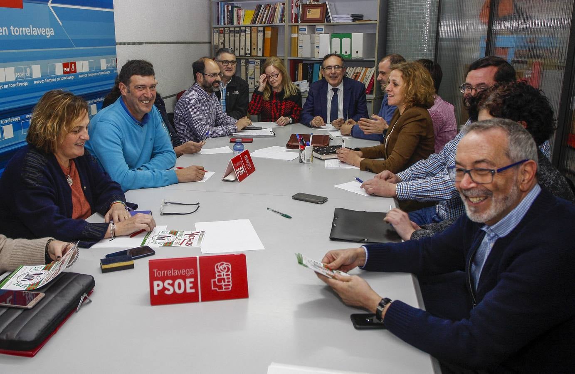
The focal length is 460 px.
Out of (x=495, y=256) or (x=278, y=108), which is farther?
(x=278, y=108)

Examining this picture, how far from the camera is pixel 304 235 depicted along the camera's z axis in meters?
1.81

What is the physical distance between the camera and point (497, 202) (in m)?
1.23

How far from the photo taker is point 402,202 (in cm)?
289

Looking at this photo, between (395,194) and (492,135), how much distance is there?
1.10m

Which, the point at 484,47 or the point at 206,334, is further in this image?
the point at 484,47

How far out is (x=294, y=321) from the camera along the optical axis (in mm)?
1234

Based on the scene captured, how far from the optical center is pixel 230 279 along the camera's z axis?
4.34 feet

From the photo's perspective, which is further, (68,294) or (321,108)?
(321,108)

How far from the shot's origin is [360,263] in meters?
1.52

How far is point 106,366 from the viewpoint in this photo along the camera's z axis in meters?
1.04

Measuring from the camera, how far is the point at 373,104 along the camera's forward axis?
5.48m

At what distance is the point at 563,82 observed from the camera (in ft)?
7.38

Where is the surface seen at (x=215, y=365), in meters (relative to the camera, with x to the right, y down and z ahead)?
(-0.17, 0.41, 1.06)

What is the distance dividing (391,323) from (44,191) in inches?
56.4

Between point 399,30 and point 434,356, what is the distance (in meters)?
4.77

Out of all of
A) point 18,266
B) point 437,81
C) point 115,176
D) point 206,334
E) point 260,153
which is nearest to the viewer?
point 206,334

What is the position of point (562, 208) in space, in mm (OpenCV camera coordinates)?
(690, 54, 1144)

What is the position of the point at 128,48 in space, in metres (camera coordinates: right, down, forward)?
(-1.50, -1.31, 4.32)

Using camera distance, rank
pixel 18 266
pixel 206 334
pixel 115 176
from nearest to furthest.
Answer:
pixel 206 334 → pixel 18 266 → pixel 115 176

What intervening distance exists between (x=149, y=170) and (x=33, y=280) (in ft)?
4.92

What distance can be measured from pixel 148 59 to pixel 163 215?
3.18m

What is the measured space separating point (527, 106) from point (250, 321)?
131cm
